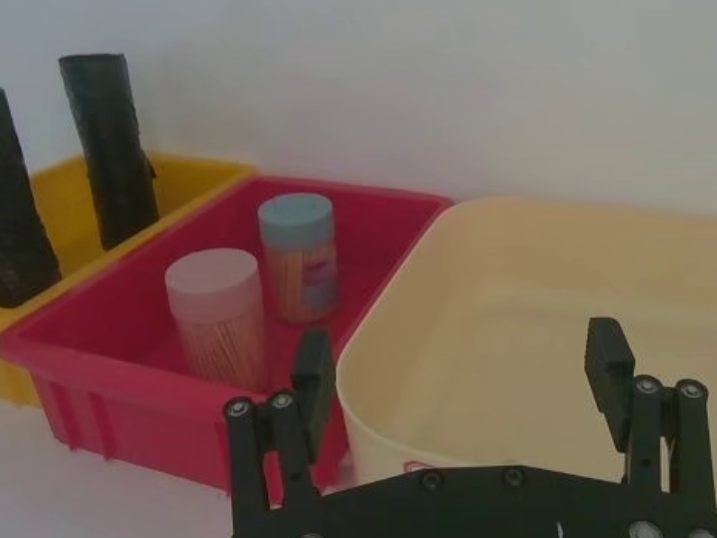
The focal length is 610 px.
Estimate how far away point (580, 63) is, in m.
0.403
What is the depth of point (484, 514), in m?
0.107
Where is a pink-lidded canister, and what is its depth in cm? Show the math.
Pixel: (215, 282)
Opposite edges: (177, 326), (262, 317)
Size in the image = sqrt((262 - 177)**2 + (326 - 317)**2) = 85 px
Real size ~ 4.4 cm
Depth = focal length * real size / size in the image = 610 * 4.4 / 85 = 31.6 cm
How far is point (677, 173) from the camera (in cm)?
41.0
